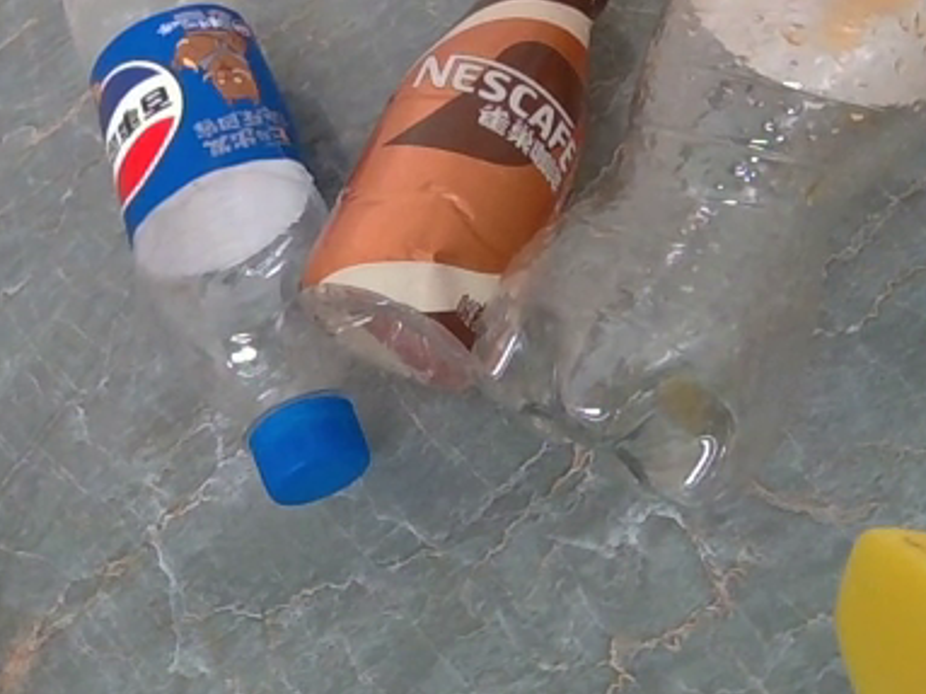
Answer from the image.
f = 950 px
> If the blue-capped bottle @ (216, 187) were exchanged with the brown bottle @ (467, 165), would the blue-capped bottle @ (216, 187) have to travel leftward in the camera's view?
no
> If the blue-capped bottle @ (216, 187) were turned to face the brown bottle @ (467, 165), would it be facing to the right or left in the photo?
right
